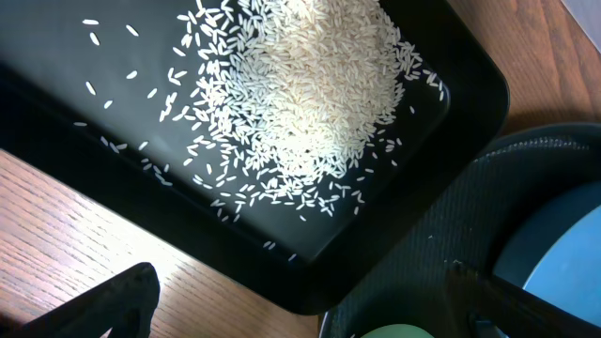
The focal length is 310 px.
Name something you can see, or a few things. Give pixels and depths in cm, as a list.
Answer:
- black tray (479, 103): 19.1 cm

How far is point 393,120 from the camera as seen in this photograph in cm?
20.6

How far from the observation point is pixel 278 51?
17.8 centimetres

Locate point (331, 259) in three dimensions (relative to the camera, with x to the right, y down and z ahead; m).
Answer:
(0.020, 0.066, 0.223)

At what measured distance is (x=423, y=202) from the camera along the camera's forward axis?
0.643 ft

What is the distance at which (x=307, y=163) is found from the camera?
0.203 meters

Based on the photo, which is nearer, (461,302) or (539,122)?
(461,302)

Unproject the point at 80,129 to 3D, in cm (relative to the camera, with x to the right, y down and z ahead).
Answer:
(-12.5, -2.3, 17.0)

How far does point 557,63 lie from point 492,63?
0.105 metres

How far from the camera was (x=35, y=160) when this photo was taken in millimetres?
140

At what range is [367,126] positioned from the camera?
0.204 meters

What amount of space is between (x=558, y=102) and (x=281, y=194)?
8.86 inches

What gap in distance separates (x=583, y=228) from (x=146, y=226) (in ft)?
1.142

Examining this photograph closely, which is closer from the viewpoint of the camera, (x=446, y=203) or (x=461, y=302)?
(x=461, y=302)

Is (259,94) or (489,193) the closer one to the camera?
(259,94)

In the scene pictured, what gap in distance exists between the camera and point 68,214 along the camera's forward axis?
0.611 feet

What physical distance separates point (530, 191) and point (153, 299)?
28.1 centimetres

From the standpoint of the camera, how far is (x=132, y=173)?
0.588 feet
